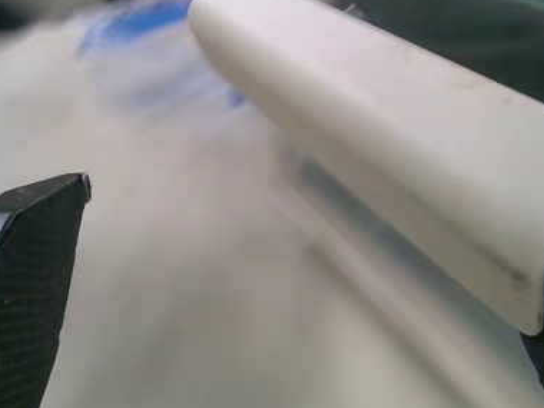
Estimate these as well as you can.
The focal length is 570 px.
Depth to the spot at pixel (15, 331), please. Round it. around 7 centimetres
Depth to the spot at pixel (541, 309), please. Round it. around 8 centimetres
Depth to the spot at pixel (503, 125), please. Round it. around 9 centimetres
Depth to the spot at pixel (483, 229), please. Round it. around 8 centimetres
Depth to the spot at pixel (487, 287), please. Round it. around 8 centimetres
Depth to the spot at pixel (425, 342), please. Round it. around 27 centimetres
